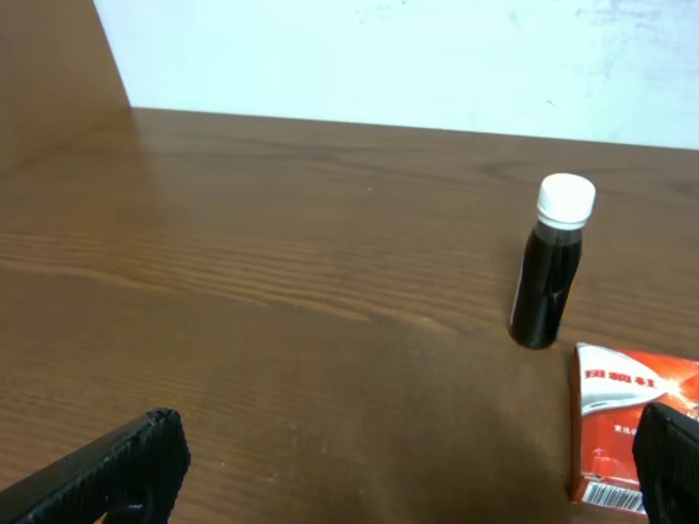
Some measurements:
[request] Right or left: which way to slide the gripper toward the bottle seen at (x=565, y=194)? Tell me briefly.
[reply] Right, I think.
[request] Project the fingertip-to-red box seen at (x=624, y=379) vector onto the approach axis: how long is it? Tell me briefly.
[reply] 5.2 inches.
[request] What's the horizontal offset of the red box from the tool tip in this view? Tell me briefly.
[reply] 4.8 inches to the right, approximately.
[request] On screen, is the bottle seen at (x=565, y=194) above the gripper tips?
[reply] Yes.
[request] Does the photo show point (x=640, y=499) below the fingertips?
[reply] Yes.
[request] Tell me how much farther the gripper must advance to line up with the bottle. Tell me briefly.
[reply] About 6.7 inches along the axis.
